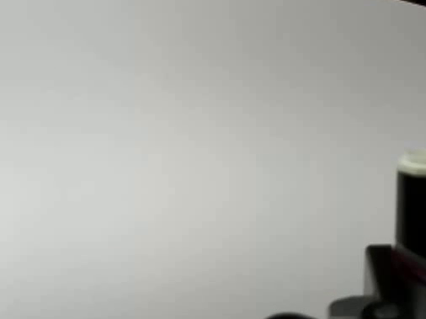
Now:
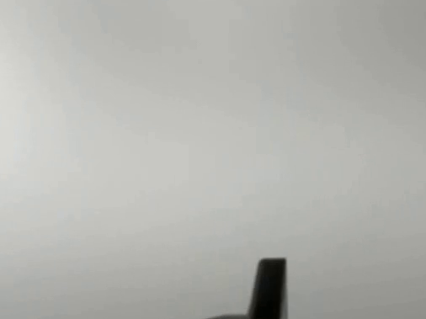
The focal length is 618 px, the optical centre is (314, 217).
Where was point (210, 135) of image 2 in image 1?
[109, 223]
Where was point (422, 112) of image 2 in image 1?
[307, 140]
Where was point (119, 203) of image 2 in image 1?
[34, 315]
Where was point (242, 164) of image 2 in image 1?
[147, 240]
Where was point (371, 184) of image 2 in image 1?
[278, 221]
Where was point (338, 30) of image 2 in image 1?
[206, 89]
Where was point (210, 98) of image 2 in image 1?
[98, 188]
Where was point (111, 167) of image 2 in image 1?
[16, 283]
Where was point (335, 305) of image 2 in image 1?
out of view
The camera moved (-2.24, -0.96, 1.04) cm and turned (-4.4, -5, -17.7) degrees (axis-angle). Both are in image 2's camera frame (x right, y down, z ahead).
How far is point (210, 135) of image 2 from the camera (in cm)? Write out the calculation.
In image 1: (109, 223)
Lens distortion: small
Without the rotation = (109, 223) rotated by (4.4, 5, 17.7) degrees = (180, 123)
Parallax in x = 180 - 210 = -30 px
Pixels from centre = 180 - 314 = -134 px
Depth = (focal length * move right - pixels from centre * move ahead) / parallax = (618 * (-2.24) - (-134) * 1.04) / (-30) = (-1384.32 - (-139.36)) / (-30) = -1244.96 / (-30) = 41.5 cm
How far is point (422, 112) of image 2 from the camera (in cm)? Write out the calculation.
In image 1: (307, 140)
Lens distortion: small
Without the rotation = (307, 140) rotated by (4.4, 5, 17.7) degrees = (392, 101)
Parallax in x = 392 - 422 = -30 px
Pixels from centre = 392 - 314 = 78 px
Depth = (focal length * move right - pixels from centre * move ahead) / parallax = (618 * (-2.24) - 78 * 1.04) / (-30) = (-1384.32 - 81.12) / (-30) = -1465.44 / (-30) = 48.8 cm
